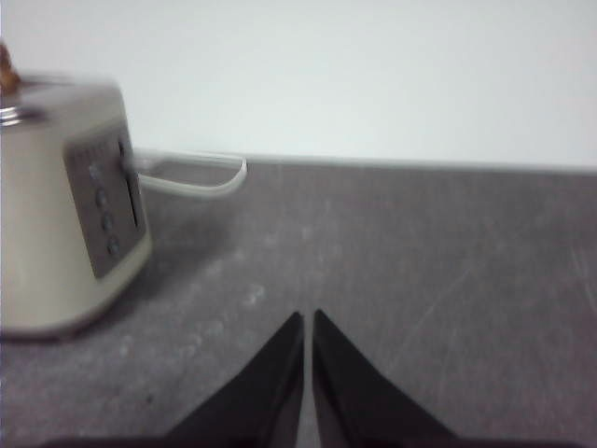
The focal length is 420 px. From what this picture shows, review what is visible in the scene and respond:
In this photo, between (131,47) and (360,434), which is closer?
(360,434)

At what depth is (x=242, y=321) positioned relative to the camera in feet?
1.149

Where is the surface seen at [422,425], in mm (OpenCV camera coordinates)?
(19, 33, 69)

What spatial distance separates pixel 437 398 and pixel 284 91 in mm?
546

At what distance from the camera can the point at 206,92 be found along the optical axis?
714 millimetres

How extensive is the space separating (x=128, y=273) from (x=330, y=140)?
450mm

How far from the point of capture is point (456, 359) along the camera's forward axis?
311 mm

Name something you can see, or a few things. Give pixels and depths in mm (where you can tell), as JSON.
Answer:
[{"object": "control panel", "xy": [104, 208], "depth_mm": 325}, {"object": "white cable", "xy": [201, 191]}]

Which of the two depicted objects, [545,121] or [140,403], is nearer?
[140,403]

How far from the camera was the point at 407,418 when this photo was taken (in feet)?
0.231

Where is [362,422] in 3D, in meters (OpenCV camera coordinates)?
(0.009, 0.033, 0.069)

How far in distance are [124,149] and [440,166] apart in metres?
0.522

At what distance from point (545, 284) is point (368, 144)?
1.279ft

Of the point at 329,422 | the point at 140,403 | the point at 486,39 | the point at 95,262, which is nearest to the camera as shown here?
the point at 329,422

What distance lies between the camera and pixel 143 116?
2.459 feet

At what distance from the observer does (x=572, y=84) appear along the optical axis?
63.0 cm

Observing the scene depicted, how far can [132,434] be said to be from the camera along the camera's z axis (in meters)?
0.255

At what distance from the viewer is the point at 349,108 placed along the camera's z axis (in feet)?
2.276
